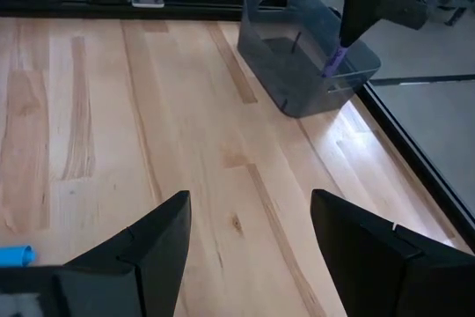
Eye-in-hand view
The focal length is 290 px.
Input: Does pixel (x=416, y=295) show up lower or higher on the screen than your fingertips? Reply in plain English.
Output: Pixel (x=416, y=295) is lower in the camera image.
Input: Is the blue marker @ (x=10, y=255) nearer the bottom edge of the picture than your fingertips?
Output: Yes.
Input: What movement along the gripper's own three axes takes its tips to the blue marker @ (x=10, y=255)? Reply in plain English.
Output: About 186 millimeters to the left, 97 millimeters down and 87 millimeters forward.
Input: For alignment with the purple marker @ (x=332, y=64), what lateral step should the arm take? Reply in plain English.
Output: Looks like 135 millimeters to the right.
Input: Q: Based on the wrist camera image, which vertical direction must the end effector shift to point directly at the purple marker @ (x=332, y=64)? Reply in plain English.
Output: Up, toward the purple marker @ (x=332, y=64).
